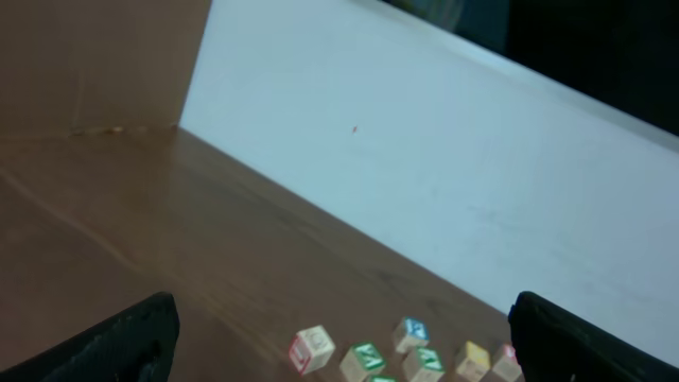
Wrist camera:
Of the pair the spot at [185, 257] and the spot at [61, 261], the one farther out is the spot at [185, 257].
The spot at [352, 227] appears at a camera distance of 65.5cm.
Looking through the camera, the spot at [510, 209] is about 57.2cm away.
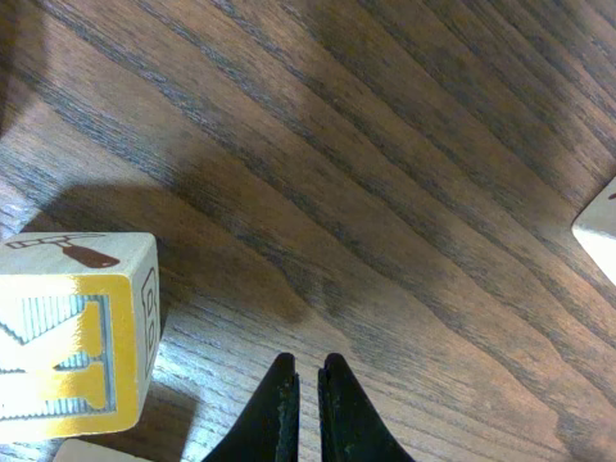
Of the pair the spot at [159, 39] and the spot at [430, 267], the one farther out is the spot at [430, 267].
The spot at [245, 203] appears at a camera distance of 10.0cm.
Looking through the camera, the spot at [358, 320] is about 11.3cm away.
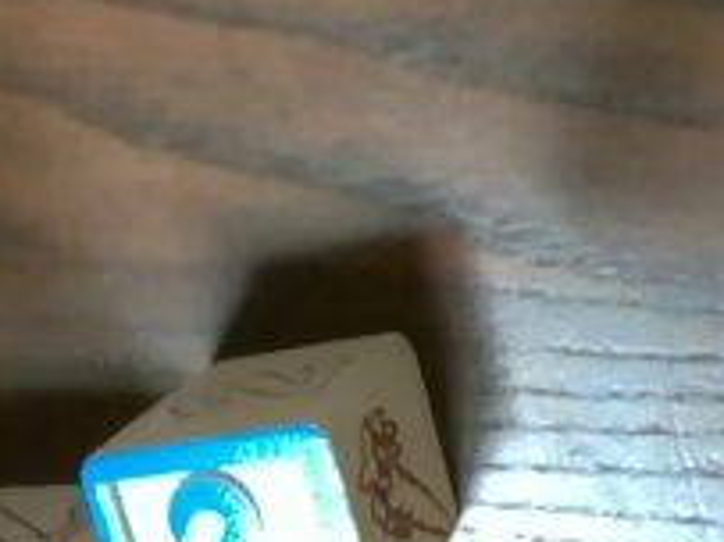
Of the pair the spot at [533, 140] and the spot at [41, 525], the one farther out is the spot at [41, 525].
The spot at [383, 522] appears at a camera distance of 13.3cm.
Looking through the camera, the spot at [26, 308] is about 16.9cm away.
